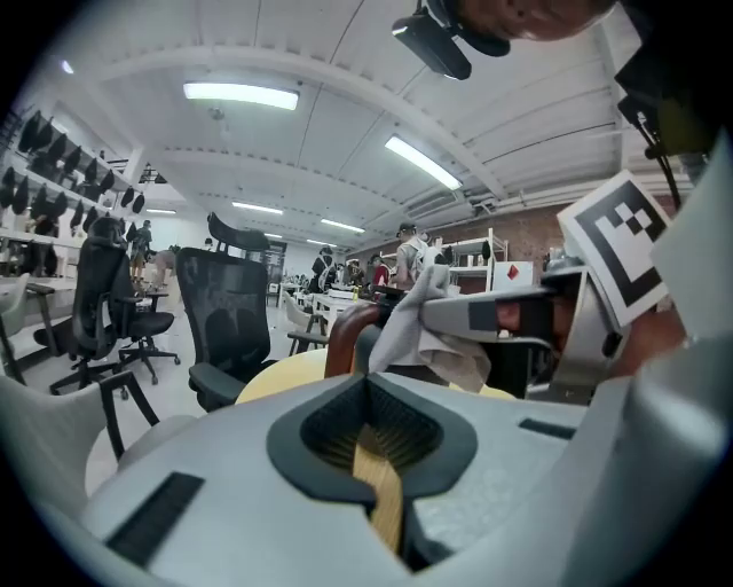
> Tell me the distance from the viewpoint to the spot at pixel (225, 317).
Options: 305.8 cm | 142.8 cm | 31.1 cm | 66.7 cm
66.7 cm
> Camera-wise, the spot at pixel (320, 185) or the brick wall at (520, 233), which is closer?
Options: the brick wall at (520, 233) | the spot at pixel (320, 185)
the brick wall at (520, 233)
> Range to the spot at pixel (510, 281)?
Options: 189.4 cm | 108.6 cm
189.4 cm
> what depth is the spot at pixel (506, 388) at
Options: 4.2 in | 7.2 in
4.2 in
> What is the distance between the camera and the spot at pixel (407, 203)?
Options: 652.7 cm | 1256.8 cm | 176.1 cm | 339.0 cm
339.0 cm
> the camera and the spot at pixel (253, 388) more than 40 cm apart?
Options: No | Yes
No
